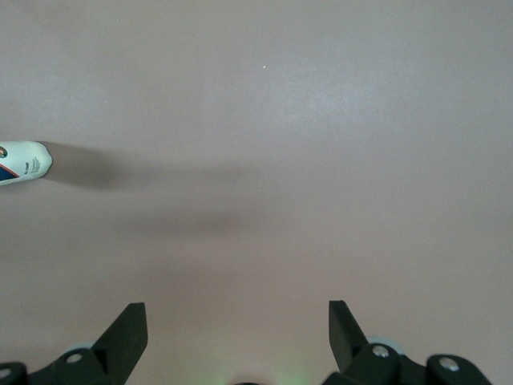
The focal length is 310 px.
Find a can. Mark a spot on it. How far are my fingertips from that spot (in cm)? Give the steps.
Where the fingertips would meet: at (238, 306), depth ≈ 16.4 cm
Can: at (23, 163), depth ≈ 52.1 cm
Ahead = object depth − fingertip depth = 52.1 − 16.4 = 35.7 cm
Right of the fingertips ≈ -38.8 cm
Down from the fingertips ≈ -11.2 cm
Total distance = √(ahead² + right² + down²) = √(35.7² + (-38.8)² + (-11.2)²) = 53.9 cm
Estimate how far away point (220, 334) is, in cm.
67.3
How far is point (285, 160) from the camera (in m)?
0.589
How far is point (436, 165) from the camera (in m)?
0.583
